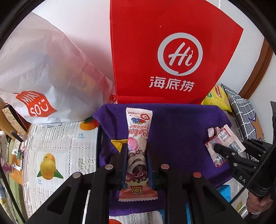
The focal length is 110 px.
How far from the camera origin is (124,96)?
0.221 meters

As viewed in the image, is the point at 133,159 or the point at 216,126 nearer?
the point at 133,159

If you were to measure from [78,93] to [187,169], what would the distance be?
0.260 m

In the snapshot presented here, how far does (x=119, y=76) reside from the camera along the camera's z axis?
17.6 cm

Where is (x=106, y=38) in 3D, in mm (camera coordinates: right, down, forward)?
(-72, -198, 196)

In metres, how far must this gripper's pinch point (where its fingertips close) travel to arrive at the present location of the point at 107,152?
0.078

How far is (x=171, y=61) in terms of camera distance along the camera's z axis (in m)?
0.151

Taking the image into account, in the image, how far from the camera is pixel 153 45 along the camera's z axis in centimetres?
12.8

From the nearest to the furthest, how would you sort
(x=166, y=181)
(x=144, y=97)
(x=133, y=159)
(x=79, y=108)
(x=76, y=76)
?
(x=166, y=181), (x=133, y=159), (x=76, y=76), (x=79, y=108), (x=144, y=97)

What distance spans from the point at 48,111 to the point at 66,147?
0.091 meters

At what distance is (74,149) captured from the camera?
0.642 feet

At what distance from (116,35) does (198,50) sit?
133mm

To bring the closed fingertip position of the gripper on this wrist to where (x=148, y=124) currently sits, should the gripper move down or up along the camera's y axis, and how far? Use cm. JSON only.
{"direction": "up", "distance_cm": 2.9}

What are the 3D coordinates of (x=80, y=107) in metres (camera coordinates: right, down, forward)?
(-0.109, -0.024, 0.187)

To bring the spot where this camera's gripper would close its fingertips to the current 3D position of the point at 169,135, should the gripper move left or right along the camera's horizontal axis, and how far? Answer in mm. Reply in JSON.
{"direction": "right", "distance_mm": 75}

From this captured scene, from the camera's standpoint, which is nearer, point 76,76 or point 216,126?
point 76,76

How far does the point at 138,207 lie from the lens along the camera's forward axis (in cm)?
12.6

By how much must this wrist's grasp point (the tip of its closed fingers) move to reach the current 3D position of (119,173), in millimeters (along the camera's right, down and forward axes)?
(-12, 5, -60)

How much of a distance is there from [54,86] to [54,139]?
15.3 centimetres

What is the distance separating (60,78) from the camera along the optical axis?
120mm

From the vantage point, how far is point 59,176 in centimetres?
15.7

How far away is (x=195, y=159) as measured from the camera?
19.8 centimetres

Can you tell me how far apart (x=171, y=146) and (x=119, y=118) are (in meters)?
0.131

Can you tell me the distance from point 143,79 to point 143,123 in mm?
94

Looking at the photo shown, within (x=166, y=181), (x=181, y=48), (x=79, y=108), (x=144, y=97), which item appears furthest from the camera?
(x=144, y=97)

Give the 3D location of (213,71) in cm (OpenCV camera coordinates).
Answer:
(15.9, -9.8, 15.8)

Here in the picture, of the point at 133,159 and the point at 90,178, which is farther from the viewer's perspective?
the point at 133,159
